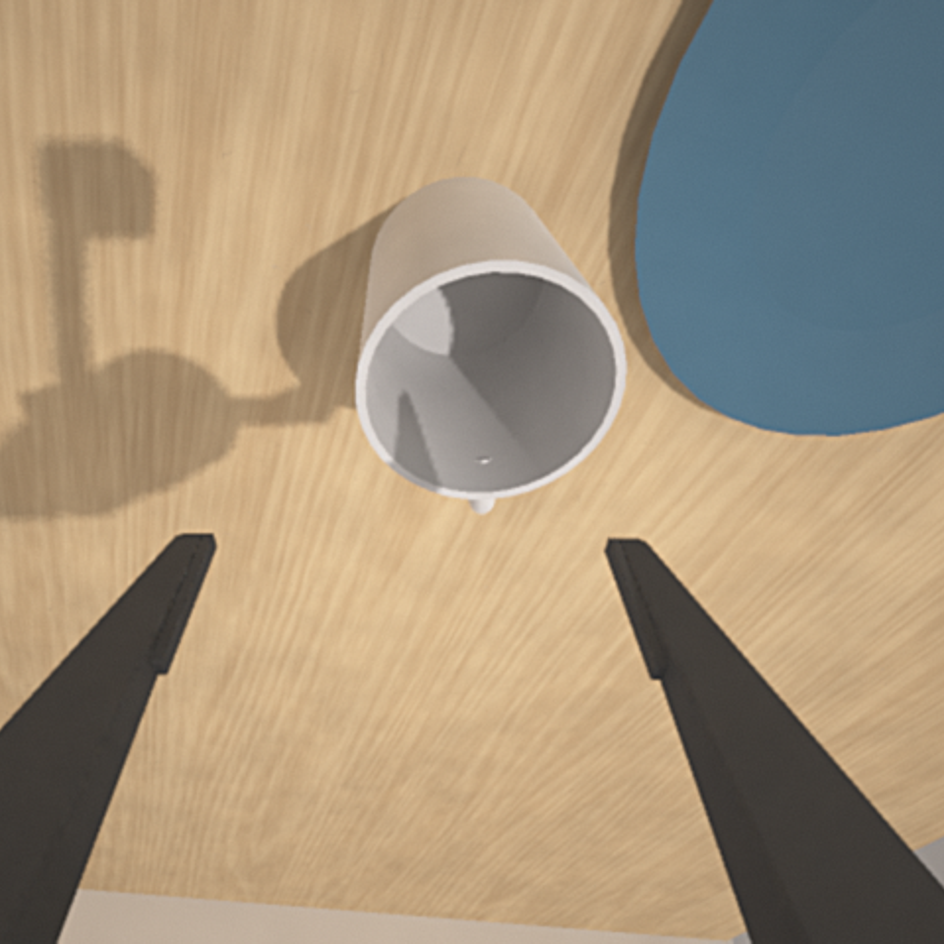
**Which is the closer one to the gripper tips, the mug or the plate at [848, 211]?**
the mug

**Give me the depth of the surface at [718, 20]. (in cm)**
about 20.3 cm

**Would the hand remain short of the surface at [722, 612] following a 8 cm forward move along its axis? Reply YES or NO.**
YES

